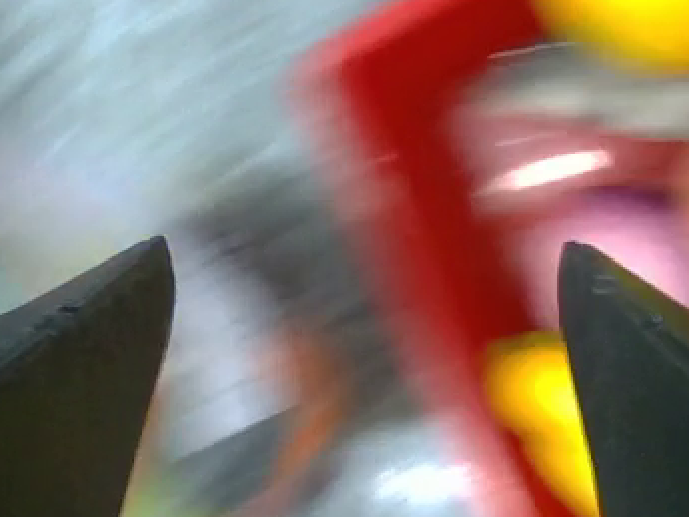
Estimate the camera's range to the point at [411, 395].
0.406 m
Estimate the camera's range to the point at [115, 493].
0.129 m
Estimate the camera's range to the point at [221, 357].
0.465 m
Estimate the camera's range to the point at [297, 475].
0.443 m
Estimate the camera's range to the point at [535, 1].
0.327 m
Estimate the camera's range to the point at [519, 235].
0.367 m
